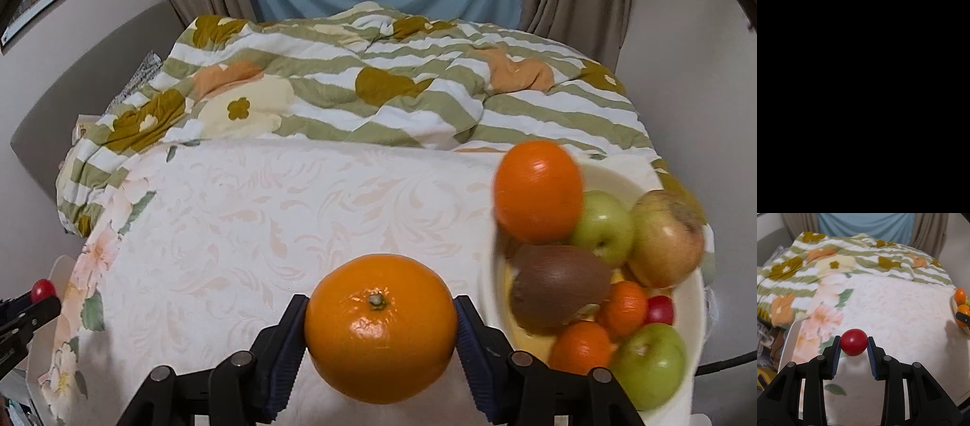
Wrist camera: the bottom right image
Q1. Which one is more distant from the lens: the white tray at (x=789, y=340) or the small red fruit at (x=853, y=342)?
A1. The white tray

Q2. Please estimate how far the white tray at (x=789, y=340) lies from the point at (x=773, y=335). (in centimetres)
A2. Roughly 93.4 centimetres

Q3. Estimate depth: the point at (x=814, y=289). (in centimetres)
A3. Roughly 50.5 centimetres

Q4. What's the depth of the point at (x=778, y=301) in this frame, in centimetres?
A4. Roughly 45.9 centimetres

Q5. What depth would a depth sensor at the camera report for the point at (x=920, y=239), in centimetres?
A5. Roughly 83.9 centimetres

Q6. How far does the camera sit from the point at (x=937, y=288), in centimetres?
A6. Roughly 31.0 centimetres

